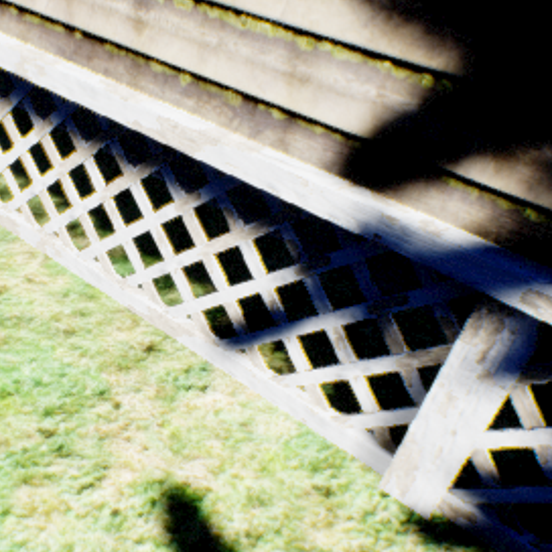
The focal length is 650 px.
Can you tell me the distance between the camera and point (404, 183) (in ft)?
7.05

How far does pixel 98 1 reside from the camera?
2.48 meters

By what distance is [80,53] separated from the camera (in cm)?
263

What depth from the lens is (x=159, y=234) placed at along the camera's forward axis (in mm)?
2895

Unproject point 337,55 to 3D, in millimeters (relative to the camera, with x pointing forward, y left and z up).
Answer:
(2105, -168, 676)

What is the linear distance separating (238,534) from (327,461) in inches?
21.5

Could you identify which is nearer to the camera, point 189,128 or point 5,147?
point 189,128

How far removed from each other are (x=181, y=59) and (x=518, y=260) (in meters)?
1.31

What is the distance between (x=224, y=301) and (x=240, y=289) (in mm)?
115

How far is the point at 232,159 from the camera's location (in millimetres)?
2299

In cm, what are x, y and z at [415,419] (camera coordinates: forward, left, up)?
(244, -46, -51)

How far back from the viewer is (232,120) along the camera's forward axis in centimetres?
238

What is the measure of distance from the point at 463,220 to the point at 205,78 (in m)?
1.00

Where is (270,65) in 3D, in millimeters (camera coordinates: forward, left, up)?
(2225, 36, 697)

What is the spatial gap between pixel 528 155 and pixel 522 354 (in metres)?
0.60

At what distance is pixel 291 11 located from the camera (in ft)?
6.98

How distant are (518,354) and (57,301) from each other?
1980mm

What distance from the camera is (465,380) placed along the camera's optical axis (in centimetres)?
229

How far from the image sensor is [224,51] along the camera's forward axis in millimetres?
2293
